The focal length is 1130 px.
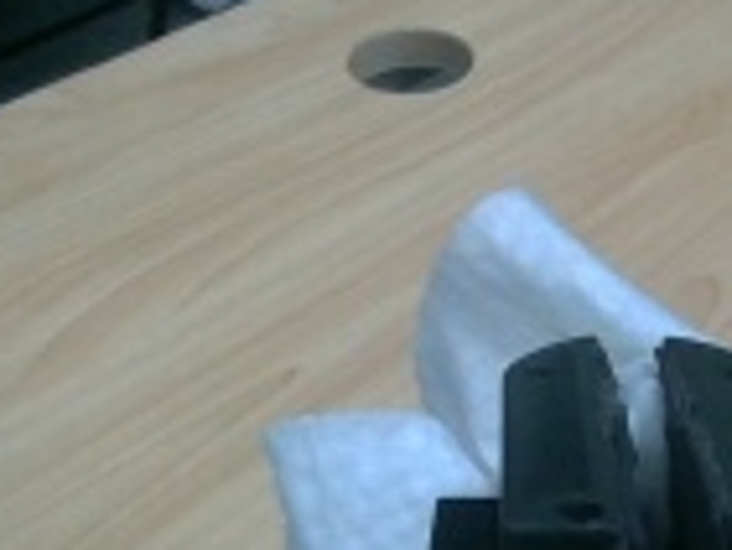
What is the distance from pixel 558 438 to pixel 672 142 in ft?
1.086

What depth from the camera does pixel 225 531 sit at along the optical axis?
288 millimetres

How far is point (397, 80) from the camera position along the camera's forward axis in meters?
0.466

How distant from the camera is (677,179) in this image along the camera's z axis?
15.14 inches

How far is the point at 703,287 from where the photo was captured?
340 mm

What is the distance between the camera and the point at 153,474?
304 millimetres

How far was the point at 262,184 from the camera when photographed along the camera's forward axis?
0.400m

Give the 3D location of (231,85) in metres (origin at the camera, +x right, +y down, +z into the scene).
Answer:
(-0.049, -0.071, 0.451)

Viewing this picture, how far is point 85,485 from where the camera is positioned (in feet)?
0.996

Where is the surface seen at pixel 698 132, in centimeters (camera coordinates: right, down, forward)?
(12.2, -5.2, 40.5)

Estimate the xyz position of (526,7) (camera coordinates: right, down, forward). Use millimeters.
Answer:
(69, -111, 481)

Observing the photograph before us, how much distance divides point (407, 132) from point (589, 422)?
0.334 m

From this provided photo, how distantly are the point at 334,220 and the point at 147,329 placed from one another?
0.238 ft

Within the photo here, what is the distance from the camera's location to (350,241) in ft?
1.223

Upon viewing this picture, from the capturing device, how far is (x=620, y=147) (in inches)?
15.80

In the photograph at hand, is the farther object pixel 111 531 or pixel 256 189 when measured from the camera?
pixel 256 189

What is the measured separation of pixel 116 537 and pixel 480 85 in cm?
22.9

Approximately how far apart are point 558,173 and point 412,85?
0.086 m
